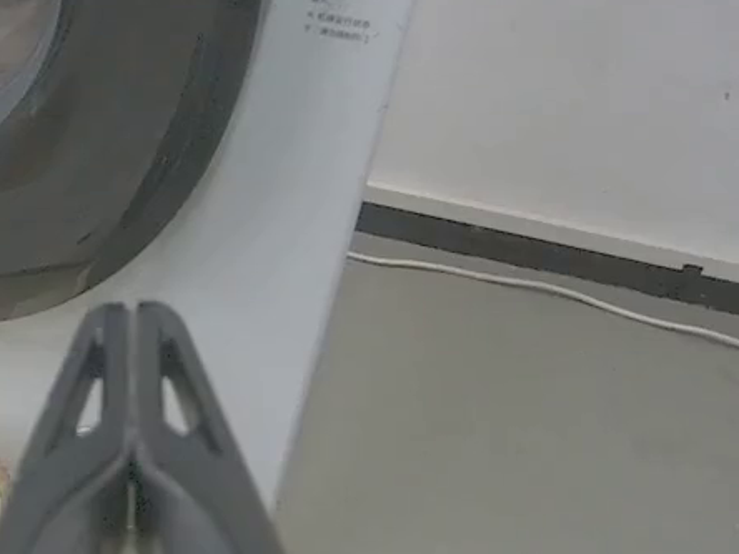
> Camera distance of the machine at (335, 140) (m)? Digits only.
0.413
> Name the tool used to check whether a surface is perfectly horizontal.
A spirit level
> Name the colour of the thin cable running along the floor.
White
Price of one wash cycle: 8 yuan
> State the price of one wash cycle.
8 yuan
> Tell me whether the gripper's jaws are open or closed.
The gripper's jaws are closed.
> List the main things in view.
White machine with a round dark-rimmed door, grey gripper, cable, floor, pale panel
